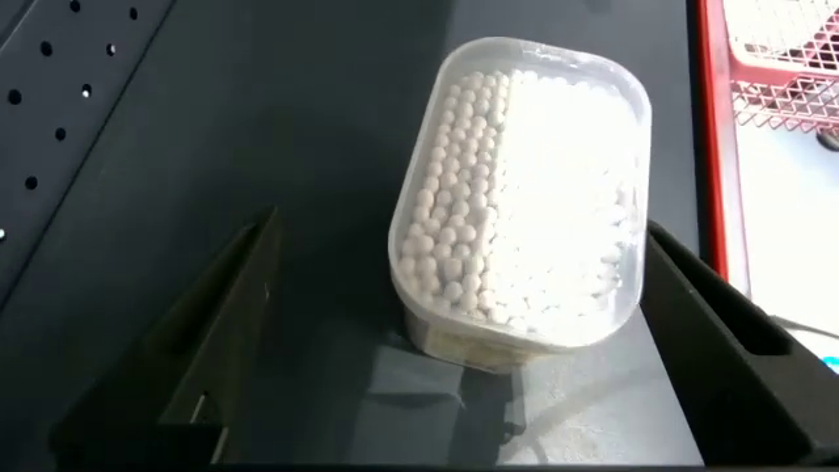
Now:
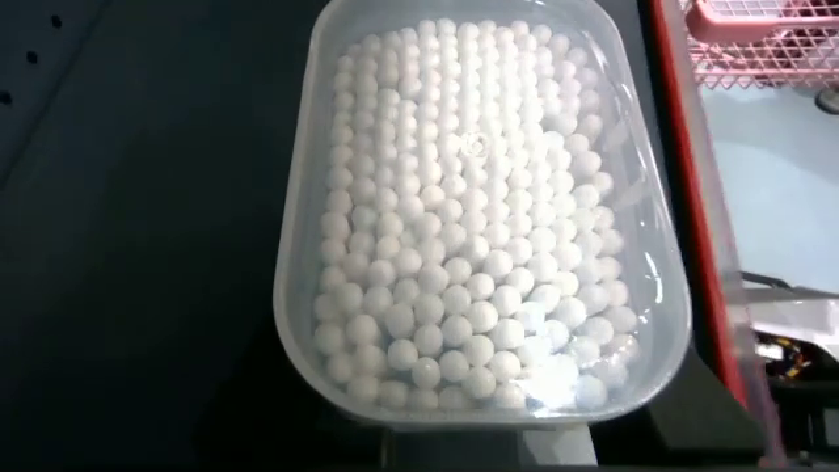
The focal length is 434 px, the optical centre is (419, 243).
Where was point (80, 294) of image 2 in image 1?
[150, 288]
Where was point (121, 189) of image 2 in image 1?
[190, 187]
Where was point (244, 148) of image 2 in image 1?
[312, 162]
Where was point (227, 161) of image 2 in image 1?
[295, 173]
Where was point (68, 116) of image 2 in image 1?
[139, 103]
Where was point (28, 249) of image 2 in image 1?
[100, 237]
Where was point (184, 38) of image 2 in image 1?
[254, 36]
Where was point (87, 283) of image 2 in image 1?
[157, 278]
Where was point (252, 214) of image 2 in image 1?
[317, 230]
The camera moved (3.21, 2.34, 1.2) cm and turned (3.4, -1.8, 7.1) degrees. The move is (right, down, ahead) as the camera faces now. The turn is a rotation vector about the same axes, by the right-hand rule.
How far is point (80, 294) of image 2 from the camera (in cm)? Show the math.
Same point in image 1: (150, 288)
Lens distortion: small
Corrected for the turn = (150, 288) rotated by (-3.4, 1.8, -7.1) degrees = (175, 345)
Parallax in x = 175 - 80 = 95 px
Pixels from centre = 175 - 419 = -244 px
Depth = (focal length × move right - pixels from centre × move ahead) / parallax = (434 × 3.21 - (-244) × 1.2) / 95 = (1393.14 - (-292.8)) / 95 = 1685.94 / 95 = 17.7 cm
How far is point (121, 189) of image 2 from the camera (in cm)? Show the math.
Same point in image 1: (190, 187)
Lens distortion: small
Corrected for the turn = (190, 187) rotated by (-3.4, 1.8, -7.1) degrees = (205, 241)
Parallax in x = 205 - 121 = 84 px
Pixels from centre = 205 - 419 = -214 px
Depth = (focal length × move right - pixels from centre × move ahead) / parallax = (434 × 3.21 - (-214) × 1.2) / 84 = (1393.14 - (-256.8)) / 84 = 1649.94 / 84 = 19.6 cm
